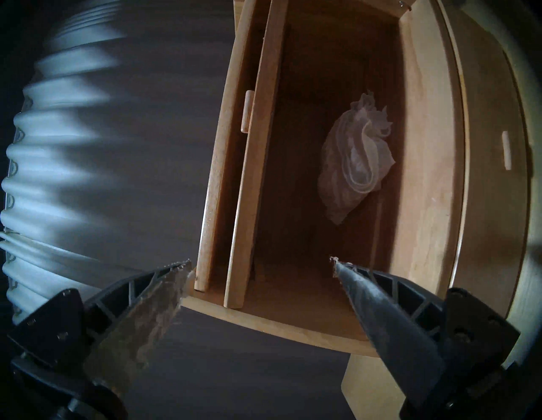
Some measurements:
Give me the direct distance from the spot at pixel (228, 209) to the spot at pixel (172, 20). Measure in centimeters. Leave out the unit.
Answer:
136.8
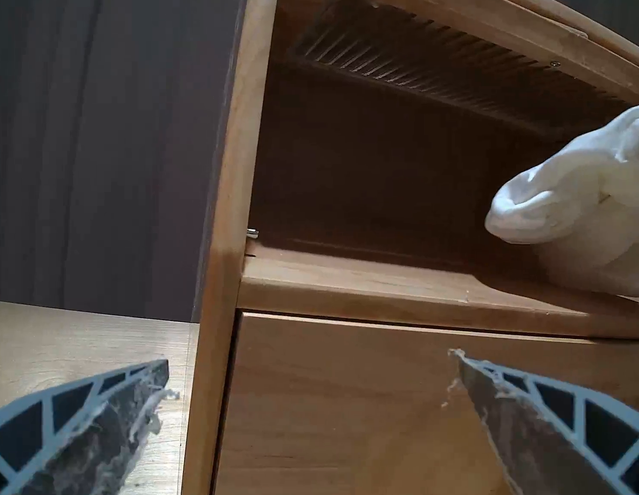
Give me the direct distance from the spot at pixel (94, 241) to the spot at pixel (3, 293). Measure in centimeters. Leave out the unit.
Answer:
23.4
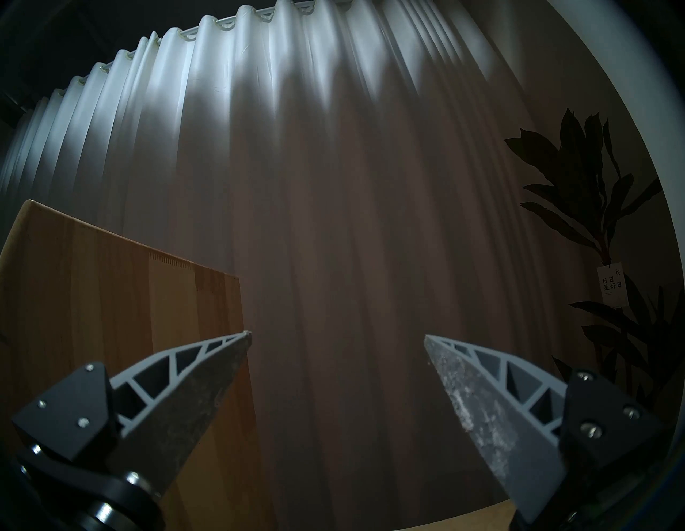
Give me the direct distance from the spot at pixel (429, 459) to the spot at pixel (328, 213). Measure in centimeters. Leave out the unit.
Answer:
88.1
